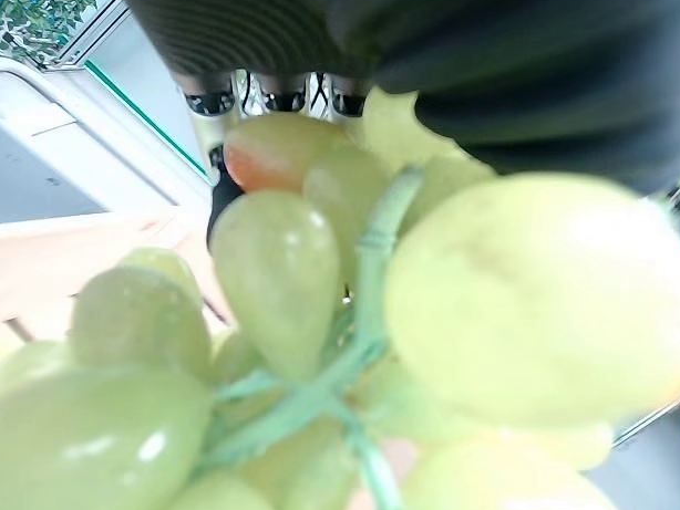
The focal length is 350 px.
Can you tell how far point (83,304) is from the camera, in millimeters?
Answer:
approx. 72 millimeters
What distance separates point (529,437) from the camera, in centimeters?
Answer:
approx. 6.5 centimeters
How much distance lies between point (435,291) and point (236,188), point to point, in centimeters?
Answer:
approx. 6.9 centimeters
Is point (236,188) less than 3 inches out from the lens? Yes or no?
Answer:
no
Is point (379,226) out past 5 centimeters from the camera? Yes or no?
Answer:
yes
